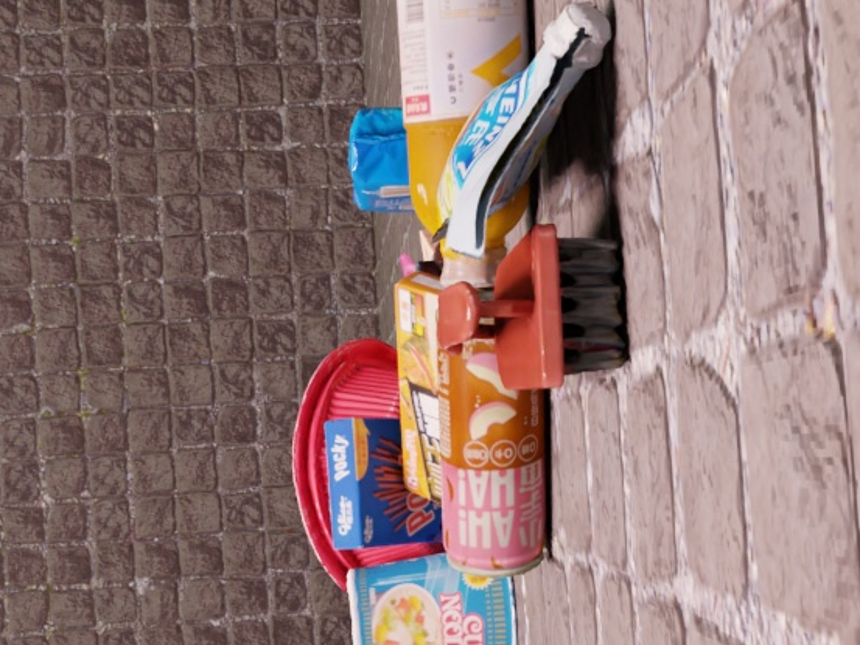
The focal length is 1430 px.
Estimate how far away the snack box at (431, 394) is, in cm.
88.7
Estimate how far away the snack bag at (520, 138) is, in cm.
62.3
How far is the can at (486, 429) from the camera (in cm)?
76.8
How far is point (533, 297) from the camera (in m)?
0.580
